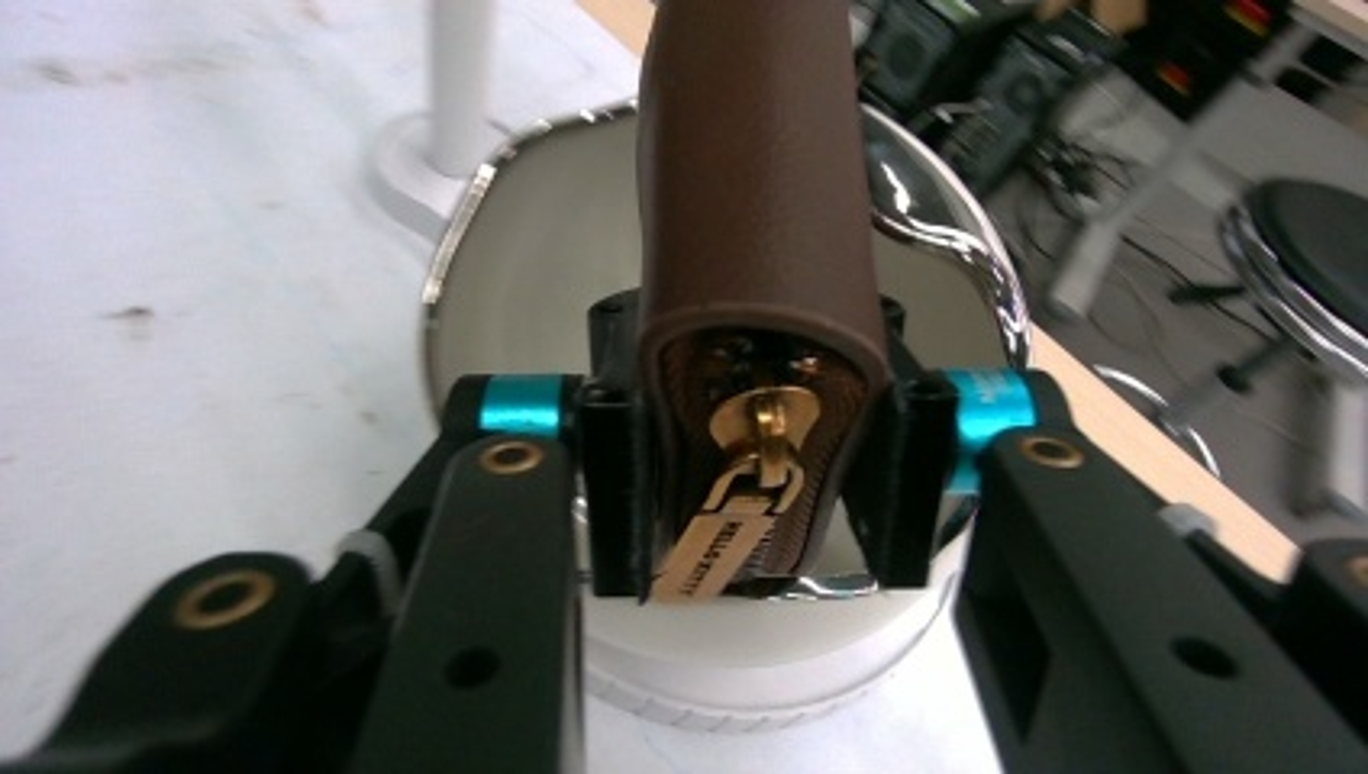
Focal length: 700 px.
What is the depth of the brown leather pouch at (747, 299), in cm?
9.1
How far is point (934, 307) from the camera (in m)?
0.145
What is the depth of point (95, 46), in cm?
26.1
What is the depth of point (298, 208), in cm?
24.3
